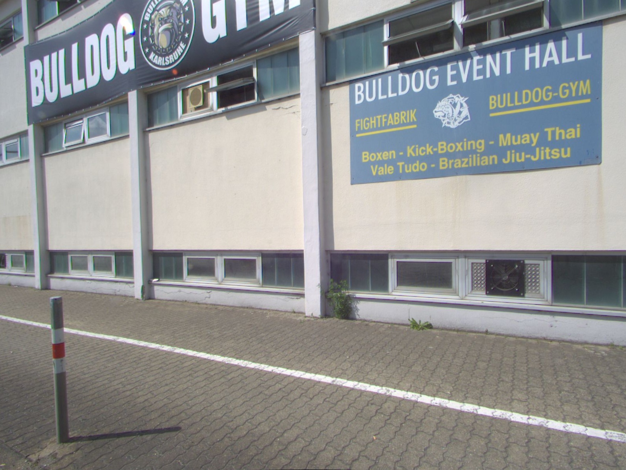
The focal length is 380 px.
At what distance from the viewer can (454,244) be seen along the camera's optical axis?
5.05 meters

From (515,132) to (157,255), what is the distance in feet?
22.8

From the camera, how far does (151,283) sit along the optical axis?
8148 mm

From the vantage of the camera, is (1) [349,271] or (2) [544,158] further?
(1) [349,271]

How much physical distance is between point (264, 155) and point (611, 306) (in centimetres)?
516

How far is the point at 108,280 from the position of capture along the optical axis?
351 inches

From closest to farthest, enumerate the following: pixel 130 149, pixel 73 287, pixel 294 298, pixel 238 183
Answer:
1. pixel 294 298
2. pixel 238 183
3. pixel 130 149
4. pixel 73 287

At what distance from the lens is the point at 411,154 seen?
5.27 metres

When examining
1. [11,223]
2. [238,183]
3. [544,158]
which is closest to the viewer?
[544,158]

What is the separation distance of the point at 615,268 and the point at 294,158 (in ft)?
14.5

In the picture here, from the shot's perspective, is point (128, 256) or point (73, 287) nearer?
point (128, 256)

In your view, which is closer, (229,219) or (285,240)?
(285,240)

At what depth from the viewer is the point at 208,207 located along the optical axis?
7292 mm

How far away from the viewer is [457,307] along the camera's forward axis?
16.5ft

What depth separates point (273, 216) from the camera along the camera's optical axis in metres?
6.51

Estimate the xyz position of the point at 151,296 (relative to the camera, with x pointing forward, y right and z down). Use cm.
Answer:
(813, -344, 127)

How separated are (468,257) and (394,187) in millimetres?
1340

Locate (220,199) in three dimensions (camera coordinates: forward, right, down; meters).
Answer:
(7.12, -1.72, -0.64)

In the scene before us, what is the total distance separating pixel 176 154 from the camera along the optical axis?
7.67m

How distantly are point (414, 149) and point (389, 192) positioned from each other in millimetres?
658

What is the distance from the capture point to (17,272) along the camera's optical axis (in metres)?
11.2

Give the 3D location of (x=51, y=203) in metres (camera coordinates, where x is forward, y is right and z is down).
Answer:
(10.15, -6.96, -0.79)

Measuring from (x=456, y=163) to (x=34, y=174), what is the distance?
35.2 feet
